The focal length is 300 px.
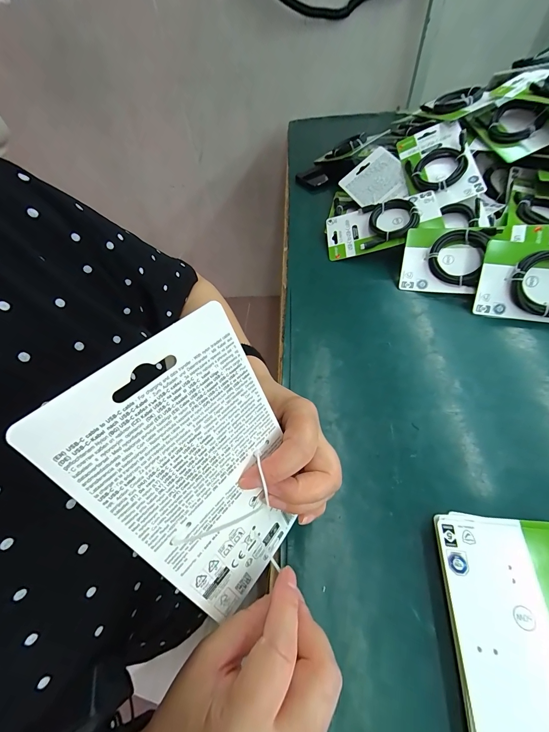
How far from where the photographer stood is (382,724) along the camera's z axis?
0.206 metres

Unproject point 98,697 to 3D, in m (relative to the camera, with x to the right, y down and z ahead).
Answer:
(-0.103, 0.194, 0.175)

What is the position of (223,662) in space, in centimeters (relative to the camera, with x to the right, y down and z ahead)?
(-2.8, 16.3, 16.4)

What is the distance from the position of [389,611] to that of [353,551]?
0.047 metres

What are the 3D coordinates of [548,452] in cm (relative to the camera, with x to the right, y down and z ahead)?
(27.9, 8.8, 30.4)

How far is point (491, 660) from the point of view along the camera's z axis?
0.699 feet

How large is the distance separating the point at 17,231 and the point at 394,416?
0.357 metres

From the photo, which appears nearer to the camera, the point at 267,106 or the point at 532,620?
the point at 532,620

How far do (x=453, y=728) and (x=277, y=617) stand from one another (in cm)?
17.2

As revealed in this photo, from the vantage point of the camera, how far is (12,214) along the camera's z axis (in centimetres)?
17.5

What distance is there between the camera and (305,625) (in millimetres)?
172

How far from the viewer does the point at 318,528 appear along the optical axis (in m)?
0.279

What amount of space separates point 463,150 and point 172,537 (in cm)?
70.0

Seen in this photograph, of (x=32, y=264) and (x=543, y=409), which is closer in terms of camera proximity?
(x=32, y=264)

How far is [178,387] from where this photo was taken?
0.144 m

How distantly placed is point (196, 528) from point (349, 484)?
18.4cm

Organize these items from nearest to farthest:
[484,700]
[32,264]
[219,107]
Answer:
[32,264] < [484,700] < [219,107]

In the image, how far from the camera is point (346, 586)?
9.98 inches

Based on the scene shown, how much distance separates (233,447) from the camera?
173 millimetres

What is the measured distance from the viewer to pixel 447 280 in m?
0.434

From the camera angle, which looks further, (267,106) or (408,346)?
(267,106)

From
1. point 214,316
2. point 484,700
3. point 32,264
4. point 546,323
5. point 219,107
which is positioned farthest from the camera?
point 219,107
